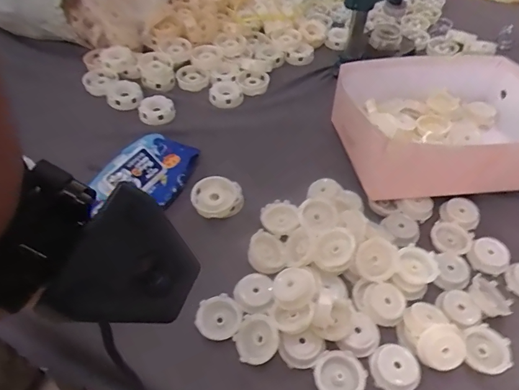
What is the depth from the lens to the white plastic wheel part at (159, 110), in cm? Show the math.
Edge pixels: (137, 110), (175, 110)
Real size parallel to the image plane ≈ 6.8 cm
Size in pixels = 175 − 137 = 38 px
Focal length ≈ 410 px
Distance = focal length × real size / size in pixels = 410 × 6.8 / 38 = 73.4 cm
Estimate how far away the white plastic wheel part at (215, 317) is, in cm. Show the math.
Edge pixels: (195, 317), (242, 317)
Real size parallel to the image plane ≈ 5.8 cm
Size in pixels = 242 − 195 = 47 px
Distance = focal length × real size / size in pixels = 410 × 5.8 / 47 = 50.6 cm
